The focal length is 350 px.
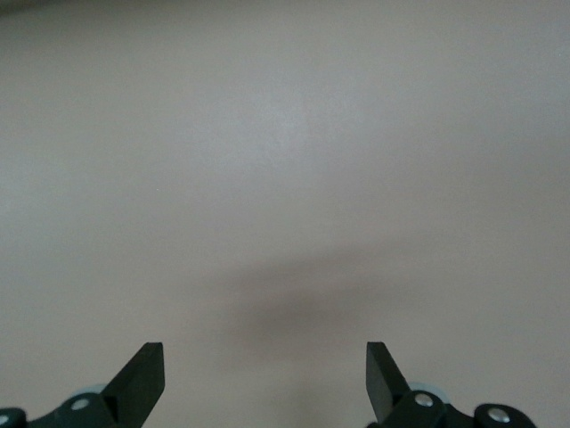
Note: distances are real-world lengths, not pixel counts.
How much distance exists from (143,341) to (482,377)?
603mm

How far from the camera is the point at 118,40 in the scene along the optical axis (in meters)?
0.560

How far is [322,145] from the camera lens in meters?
0.569

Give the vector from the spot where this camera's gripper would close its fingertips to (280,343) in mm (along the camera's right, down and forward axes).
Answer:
(-3, 159, 443)

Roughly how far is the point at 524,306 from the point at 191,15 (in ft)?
2.420

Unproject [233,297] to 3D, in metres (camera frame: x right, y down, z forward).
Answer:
(-0.094, 0.138, 0.601)

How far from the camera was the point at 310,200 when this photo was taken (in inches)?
22.78

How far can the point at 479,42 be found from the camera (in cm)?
54.3

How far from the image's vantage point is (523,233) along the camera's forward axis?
57.3 centimetres

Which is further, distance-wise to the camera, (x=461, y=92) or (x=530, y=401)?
(x=530, y=401)

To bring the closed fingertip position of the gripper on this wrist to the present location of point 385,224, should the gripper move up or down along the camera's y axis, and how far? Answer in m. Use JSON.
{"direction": "up", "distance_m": 0.052}

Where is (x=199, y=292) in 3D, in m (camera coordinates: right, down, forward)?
(-0.153, 0.131, 0.602)

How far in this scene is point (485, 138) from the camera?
559mm

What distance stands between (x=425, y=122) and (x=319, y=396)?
0.506m

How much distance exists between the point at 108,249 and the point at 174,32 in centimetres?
38.0

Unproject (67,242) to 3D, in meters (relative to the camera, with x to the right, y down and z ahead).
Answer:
(-0.386, 0.042, 0.599)

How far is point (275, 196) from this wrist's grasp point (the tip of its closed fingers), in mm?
427

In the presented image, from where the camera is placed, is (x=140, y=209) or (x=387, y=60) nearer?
(x=387, y=60)

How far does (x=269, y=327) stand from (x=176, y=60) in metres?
0.476

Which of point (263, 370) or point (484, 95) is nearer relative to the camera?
point (484, 95)

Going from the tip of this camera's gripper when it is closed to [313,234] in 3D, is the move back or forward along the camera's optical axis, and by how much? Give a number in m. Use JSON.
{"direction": "forward", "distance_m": 0.420}

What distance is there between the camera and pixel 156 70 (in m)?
0.564

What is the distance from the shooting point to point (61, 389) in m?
0.629

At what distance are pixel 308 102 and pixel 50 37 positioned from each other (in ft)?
1.434

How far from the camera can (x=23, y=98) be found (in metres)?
0.574
